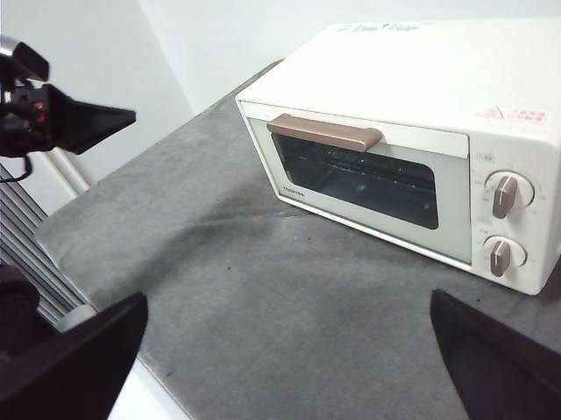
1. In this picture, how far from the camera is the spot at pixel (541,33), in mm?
~380mm
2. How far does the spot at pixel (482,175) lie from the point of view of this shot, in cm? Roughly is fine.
~32cm
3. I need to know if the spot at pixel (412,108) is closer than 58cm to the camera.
yep
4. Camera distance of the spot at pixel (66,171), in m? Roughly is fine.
~1.36m
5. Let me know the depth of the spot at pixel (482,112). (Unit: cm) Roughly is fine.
~32cm
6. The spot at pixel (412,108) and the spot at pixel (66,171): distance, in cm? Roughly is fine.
~132cm
